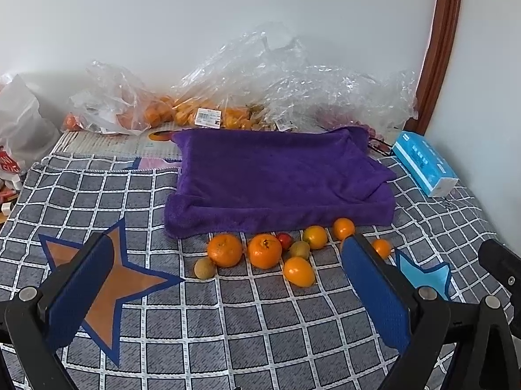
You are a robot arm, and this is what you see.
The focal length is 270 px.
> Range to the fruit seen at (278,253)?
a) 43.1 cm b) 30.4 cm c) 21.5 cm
b)
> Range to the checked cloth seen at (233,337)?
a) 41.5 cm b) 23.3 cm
b)
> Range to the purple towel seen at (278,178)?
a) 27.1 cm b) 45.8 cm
b)
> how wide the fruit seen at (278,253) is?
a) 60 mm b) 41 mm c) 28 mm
b)
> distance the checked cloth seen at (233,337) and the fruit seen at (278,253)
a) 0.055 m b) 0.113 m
b)
